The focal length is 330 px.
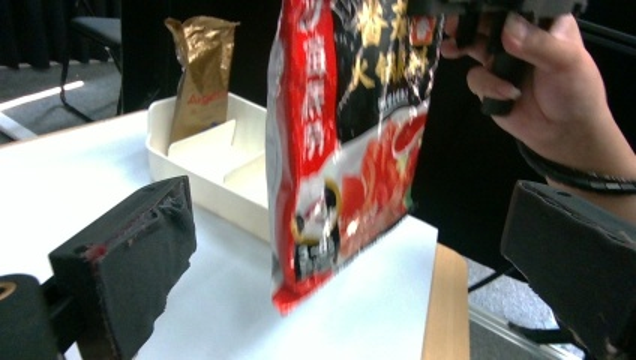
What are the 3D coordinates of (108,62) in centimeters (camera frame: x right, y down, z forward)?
(-146.3, -82.6, 225.5)

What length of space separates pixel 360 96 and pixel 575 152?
0.202 meters

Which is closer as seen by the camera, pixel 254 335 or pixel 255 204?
pixel 254 335

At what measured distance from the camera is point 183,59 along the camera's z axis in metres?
0.350

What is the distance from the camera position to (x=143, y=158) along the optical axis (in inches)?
16.79

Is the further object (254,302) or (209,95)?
(209,95)

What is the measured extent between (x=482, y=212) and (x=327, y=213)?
866 millimetres

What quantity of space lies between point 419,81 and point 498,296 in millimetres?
1400

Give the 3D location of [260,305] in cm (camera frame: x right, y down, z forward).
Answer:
(-5.3, 11.3, 29.5)

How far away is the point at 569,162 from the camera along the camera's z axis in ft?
0.890

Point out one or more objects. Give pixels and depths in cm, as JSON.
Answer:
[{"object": "pouch", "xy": [345, 150], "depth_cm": 19.0}, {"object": "white divided tray", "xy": [195, 153], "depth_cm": 40.6}]

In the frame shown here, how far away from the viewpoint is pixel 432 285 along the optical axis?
408 millimetres

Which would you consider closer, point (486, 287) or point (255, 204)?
point (255, 204)

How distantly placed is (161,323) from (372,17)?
0.870 feet

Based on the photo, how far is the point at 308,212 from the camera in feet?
0.594

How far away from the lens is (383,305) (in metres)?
0.337

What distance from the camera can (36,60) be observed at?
1870 mm

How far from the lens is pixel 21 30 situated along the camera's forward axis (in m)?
1.777
